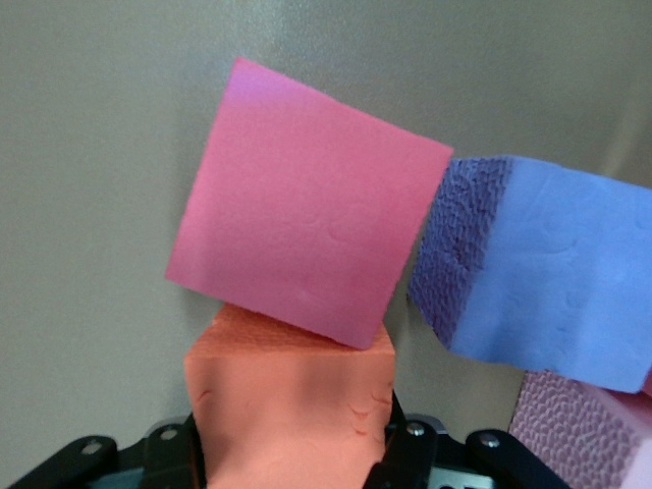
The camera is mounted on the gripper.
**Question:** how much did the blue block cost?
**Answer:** can't tell from the photo

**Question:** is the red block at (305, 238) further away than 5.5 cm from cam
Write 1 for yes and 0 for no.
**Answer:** 1

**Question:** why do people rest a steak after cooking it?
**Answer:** resting helps the meat hold onto its juices when it's sliced.

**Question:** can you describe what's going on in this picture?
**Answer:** a few colorful foam-like blocks are sitting against a plain grayish surface, including pink, orange and blue ones. the orange block is between the black fingers of a gripper at the bottom edge. another pinkish block is partly visible in the lower right corner.

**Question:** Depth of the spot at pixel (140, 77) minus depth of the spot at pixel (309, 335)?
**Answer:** 3.7 cm

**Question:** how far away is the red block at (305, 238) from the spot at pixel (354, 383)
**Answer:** 4.1 cm

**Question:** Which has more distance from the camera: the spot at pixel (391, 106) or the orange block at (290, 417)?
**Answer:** The spot at pixel (391, 106)

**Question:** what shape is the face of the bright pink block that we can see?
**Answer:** it looks roughly square.

